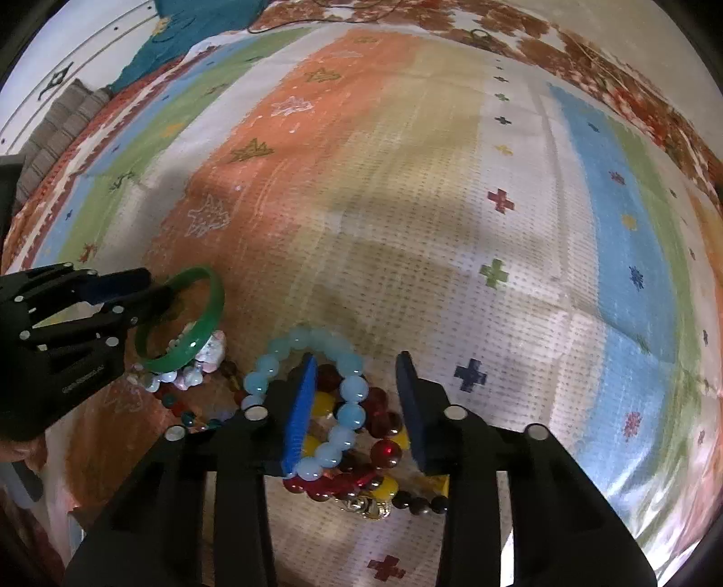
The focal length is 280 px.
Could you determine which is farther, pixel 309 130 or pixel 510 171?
pixel 309 130

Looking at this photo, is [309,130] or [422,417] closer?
[422,417]

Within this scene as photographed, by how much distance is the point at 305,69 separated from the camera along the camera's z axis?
234 mm

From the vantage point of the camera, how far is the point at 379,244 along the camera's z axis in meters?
0.151

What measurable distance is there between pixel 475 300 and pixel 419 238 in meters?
0.046

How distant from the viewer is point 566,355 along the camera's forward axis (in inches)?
4.78

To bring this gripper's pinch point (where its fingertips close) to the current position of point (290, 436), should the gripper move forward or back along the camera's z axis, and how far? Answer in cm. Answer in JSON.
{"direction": "back", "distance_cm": 5.9}

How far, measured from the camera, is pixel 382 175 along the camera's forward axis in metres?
0.168

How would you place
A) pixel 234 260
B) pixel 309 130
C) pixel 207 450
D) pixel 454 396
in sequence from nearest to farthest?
pixel 207 450 → pixel 454 396 → pixel 234 260 → pixel 309 130

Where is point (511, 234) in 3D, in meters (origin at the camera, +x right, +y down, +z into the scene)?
(0.092, -0.037, 0.149)

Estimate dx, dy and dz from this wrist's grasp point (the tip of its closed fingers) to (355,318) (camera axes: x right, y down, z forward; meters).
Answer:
(-0.004, -0.025, 0.009)

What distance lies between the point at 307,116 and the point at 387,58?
0.156 meters

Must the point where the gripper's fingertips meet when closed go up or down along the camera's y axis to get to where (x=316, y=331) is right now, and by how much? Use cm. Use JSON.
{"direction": "up", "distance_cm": 1.9}

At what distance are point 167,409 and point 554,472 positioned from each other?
18.2 centimetres

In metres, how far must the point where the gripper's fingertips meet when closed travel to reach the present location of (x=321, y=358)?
0.021

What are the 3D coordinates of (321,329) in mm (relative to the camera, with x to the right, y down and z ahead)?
(-19, 17, 135)

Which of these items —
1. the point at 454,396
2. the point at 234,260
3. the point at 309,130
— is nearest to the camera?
the point at 454,396

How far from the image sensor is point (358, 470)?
4.06 inches

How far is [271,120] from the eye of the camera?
0.201 m

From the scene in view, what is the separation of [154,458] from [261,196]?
0.535 ft

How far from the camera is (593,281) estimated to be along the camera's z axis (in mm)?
137

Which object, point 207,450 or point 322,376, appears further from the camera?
point 322,376

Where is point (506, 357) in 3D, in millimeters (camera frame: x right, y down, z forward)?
(74, 31, 125)

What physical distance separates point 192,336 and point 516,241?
186 mm

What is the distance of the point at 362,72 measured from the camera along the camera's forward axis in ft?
0.745

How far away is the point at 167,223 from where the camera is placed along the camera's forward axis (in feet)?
0.553

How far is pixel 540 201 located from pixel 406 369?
156mm
